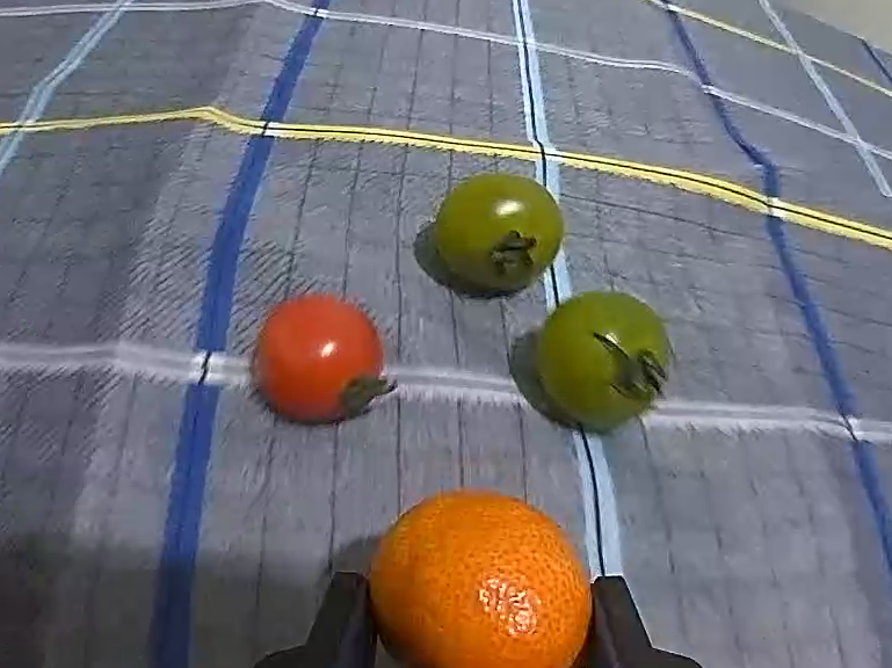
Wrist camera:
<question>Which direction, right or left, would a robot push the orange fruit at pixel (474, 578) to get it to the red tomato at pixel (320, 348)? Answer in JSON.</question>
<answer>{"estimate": "left"}</answer>
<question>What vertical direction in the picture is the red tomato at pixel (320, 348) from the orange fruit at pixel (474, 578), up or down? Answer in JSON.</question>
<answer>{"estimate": "up"}</answer>
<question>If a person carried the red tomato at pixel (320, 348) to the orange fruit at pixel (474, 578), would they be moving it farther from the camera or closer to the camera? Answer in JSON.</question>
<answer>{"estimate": "closer"}</answer>
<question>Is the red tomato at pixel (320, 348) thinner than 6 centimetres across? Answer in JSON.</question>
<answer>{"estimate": true}</answer>
